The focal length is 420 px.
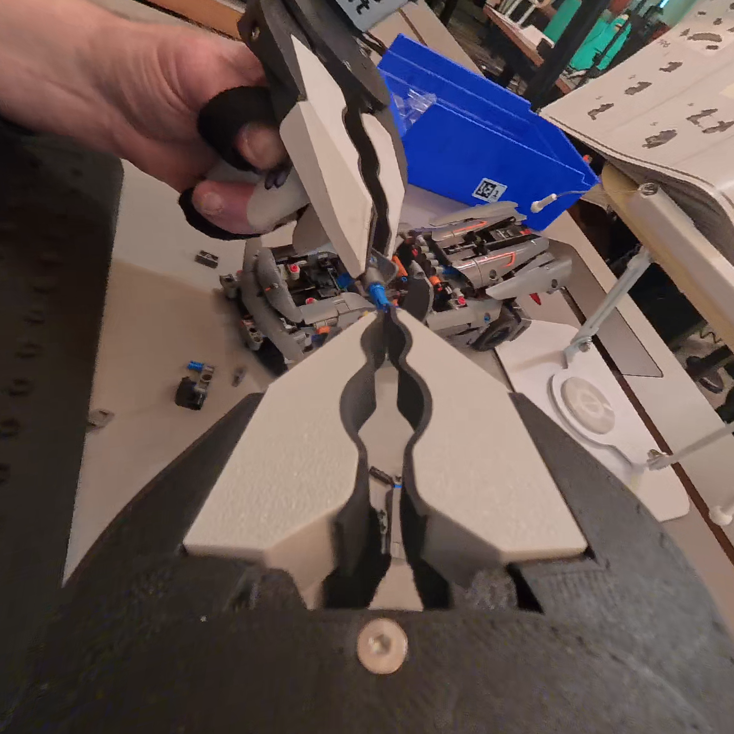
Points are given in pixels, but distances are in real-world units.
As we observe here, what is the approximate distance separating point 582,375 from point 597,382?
0.021 meters

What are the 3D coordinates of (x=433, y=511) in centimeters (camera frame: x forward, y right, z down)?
(7.0, 1.1, 2.4)

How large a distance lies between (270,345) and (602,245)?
2.159 meters

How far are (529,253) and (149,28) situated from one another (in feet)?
0.994

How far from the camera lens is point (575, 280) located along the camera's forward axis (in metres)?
0.591

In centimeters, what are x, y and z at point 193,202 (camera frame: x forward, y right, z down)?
(21.6, -8.7, -8.4)

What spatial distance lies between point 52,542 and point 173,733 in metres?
0.185

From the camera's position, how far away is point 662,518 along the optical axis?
367mm

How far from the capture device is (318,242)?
201 millimetres

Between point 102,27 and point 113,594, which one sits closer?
point 113,594

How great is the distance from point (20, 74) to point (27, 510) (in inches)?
8.20

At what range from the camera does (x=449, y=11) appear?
3283mm

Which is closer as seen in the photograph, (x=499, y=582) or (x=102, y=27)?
(x=499, y=582)

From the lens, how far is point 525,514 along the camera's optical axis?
0.068m

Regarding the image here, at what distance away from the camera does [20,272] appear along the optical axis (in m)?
0.242

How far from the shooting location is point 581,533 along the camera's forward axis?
6.5 cm

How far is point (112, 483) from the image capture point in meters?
0.221

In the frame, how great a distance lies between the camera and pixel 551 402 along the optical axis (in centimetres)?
39.9

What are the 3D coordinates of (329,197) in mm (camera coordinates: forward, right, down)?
(146, -12, -59)

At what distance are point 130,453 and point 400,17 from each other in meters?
1.142
